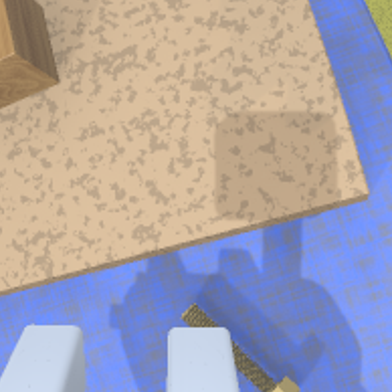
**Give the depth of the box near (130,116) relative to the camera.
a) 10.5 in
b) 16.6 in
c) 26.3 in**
a

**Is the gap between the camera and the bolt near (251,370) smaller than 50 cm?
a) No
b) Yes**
b

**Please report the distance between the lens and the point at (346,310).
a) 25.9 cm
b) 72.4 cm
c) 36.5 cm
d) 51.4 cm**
a

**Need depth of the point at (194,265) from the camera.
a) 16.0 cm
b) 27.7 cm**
b

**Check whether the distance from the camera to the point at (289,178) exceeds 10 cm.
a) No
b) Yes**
b

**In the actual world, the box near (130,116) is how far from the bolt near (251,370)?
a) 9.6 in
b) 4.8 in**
b

